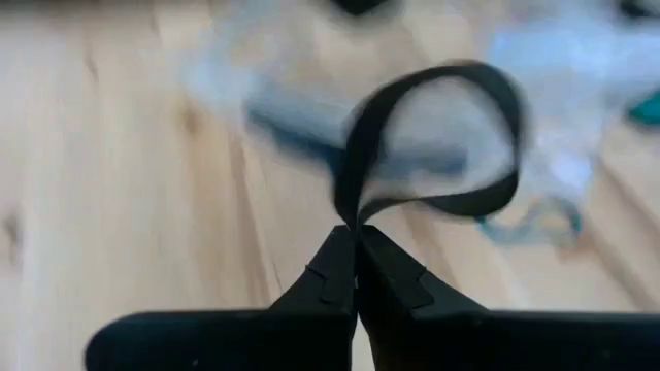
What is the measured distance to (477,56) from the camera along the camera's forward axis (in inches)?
12.04

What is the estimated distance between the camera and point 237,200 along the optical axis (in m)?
0.21

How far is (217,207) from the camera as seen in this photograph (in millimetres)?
210

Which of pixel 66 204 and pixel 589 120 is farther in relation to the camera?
pixel 589 120

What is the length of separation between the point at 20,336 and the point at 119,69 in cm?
19.0

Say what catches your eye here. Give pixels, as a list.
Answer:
- black rubber band (433, 134)

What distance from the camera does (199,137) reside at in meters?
0.23

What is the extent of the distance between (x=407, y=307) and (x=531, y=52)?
33.7 cm

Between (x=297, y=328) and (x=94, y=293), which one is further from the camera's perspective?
(x=94, y=293)

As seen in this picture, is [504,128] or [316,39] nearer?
[504,128]

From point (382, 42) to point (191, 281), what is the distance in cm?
25.0

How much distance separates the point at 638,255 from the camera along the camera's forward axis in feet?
0.73

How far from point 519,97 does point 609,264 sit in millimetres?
145

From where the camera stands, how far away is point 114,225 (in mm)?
199

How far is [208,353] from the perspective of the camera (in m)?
0.04

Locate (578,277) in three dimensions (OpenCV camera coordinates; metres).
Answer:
(0.158, 0.060, 0.210)

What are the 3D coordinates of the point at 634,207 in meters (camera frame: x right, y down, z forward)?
(0.222, 0.018, 0.240)

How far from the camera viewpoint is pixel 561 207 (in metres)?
0.23
